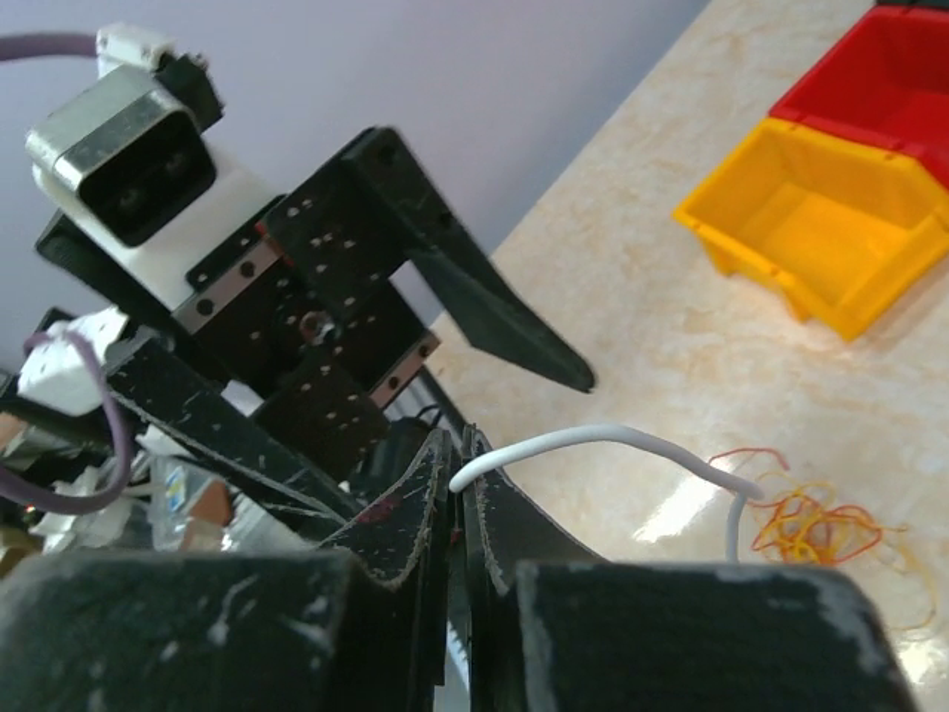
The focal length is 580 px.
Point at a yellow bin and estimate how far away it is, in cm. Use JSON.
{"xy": [832, 221], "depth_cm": 50.7}
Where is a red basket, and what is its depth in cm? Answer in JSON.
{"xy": [878, 89], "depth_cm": 51.3}
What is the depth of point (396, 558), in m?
0.071
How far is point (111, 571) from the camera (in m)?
0.033
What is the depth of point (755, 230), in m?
0.551
